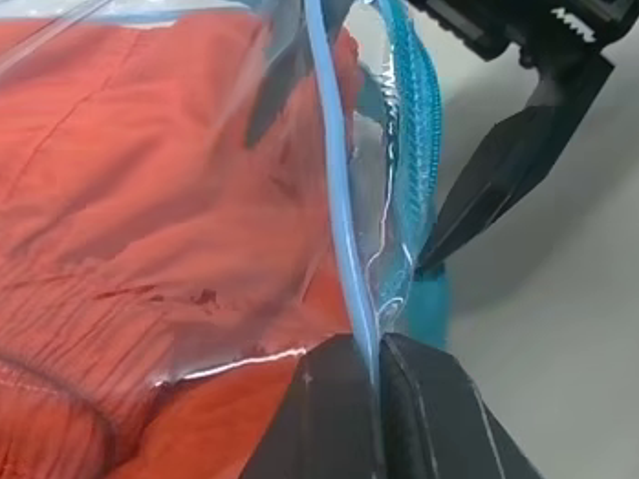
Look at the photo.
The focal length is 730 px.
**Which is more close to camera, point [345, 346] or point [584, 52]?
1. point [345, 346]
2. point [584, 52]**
1

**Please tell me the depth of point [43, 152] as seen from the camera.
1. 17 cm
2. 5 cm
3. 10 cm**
1

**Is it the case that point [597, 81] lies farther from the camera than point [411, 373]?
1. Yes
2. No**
1

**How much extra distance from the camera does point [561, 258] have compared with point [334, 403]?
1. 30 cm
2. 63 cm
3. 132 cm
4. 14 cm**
4

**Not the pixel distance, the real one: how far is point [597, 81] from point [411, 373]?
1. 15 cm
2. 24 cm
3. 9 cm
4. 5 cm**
1

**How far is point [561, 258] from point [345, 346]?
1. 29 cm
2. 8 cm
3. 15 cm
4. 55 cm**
3

